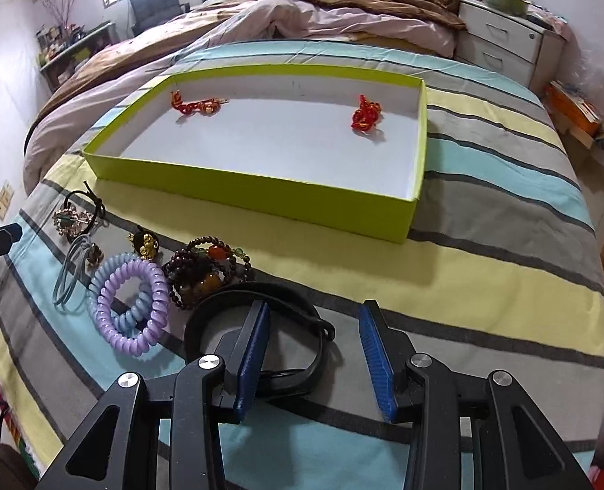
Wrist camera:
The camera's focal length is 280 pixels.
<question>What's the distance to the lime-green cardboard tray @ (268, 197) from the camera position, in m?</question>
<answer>~0.146 m.</answer>
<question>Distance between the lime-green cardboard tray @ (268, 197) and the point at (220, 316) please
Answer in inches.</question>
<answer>~2.6 in.</answer>
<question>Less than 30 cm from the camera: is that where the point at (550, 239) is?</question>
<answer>Yes.</answer>
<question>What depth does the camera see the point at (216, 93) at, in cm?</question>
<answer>~26.4 cm.</answer>
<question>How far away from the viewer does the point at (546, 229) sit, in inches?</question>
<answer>~5.2 in.</answer>
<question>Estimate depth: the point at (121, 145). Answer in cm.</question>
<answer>~23.1 cm.</answer>
